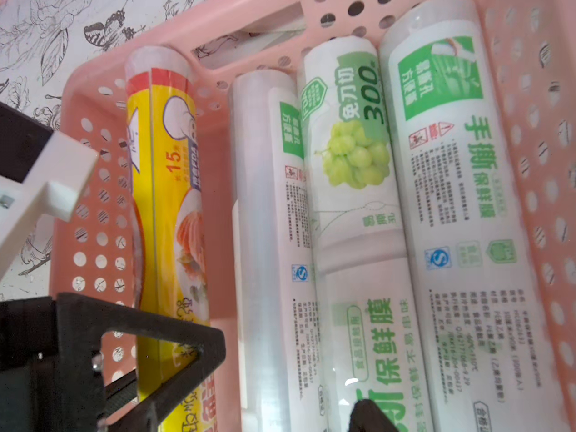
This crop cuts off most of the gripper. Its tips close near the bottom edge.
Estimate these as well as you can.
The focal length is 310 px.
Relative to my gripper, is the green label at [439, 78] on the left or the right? Going by the photo, right.
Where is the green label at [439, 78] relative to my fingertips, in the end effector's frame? It's 8.5 centimeters right, 8.9 centimeters up and 9.7 centimeters forward.
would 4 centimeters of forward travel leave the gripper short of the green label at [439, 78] Yes.
